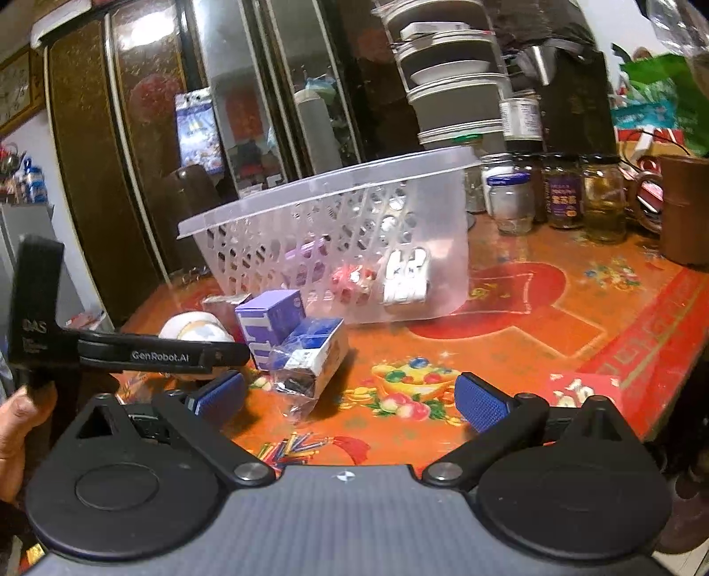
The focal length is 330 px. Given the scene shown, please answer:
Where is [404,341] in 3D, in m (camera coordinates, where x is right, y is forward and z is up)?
(0.042, 0.255, -0.036)

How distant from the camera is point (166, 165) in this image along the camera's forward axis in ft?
3.476

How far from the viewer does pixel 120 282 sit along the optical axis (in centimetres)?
111.5

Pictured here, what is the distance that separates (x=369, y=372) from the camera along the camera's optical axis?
0.761 feet

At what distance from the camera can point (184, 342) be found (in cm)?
18.4

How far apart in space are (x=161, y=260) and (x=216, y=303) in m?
1.083

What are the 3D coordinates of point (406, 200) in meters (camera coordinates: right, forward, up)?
(0.038, 0.222, 0.067)

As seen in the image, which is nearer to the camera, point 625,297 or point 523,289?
point 625,297

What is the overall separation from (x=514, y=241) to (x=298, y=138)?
1.112 meters

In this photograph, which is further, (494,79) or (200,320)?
(494,79)

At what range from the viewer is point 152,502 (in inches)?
1.59

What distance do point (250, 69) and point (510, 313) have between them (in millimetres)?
1357

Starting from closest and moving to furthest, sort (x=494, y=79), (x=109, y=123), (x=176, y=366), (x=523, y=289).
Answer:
(x=176, y=366) → (x=523, y=289) → (x=494, y=79) → (x=109, y=123)

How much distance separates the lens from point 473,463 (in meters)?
0.059

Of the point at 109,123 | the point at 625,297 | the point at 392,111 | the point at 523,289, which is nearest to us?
the point at 625,297

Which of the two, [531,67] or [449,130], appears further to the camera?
[449,130]

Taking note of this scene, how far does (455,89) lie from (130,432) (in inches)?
27.81

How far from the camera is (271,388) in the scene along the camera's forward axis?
0.788 feet

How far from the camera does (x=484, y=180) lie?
0.485m

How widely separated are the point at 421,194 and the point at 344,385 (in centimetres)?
14.3

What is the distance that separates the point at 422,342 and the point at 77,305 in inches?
77.68

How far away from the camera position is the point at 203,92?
1020 mm

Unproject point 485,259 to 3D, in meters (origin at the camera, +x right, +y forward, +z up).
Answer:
(0.157, 0.364, 0.043)
